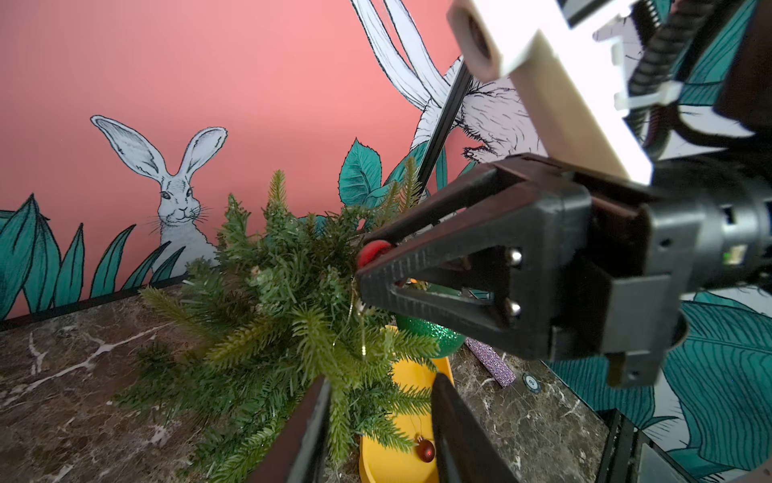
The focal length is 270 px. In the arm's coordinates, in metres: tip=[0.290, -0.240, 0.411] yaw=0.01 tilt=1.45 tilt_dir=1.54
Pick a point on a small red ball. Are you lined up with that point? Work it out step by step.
Small red ball: at (424, 450)
Going straight down, the gripper lands at: (340, 459)
Error right in the image ≈ 0.191 m
Error up in the image ≈ 0.124 m
Image right, in the arm's axes = (cos(yaw), sin(yaw)) = (cos(0.01), sin(0.01)) = (1.000, 0.010)
Image up, in the arm's axes = (-sin(yaw), cos(yaw)) = (-0.010, 1.000)
Move = error right × image right + error up × image up = 0.191 × (1.000, 0.010) + 0.124 × (-0.010, 1.000) = (0.190, 0.126) m
Goal = tip + move = (0.290, -0.240) + (0.190, 0.126) = (0.480, -0.114) m
Distance to move = √(0.190² + 0.126²) = 0.228 m
Lined up (within 0.02 m)? 0.228 ≥ 0.02, so no
